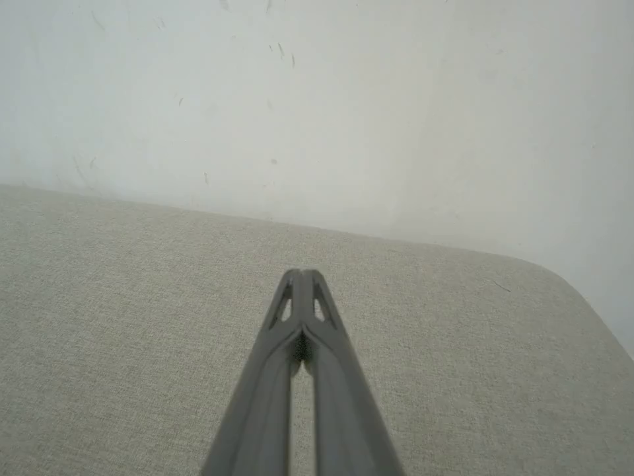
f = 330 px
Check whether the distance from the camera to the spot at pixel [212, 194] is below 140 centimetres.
yes

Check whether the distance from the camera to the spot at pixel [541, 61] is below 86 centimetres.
yes

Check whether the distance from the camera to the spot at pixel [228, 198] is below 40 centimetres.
no

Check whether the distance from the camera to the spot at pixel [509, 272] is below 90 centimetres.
yes

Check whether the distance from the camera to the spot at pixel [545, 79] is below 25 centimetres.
no

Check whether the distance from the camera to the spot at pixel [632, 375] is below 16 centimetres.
no

